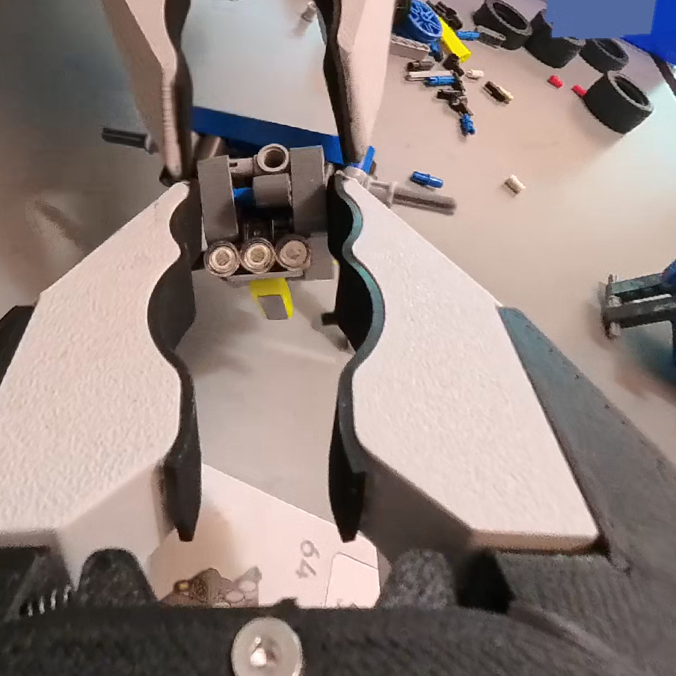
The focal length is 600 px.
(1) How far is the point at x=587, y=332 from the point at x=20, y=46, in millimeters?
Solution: about 279 mm
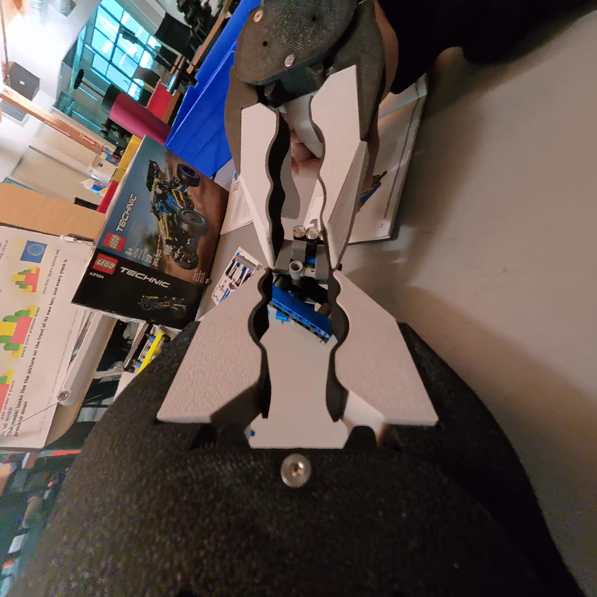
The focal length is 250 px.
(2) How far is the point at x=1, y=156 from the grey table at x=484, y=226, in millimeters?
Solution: about 7596 mm
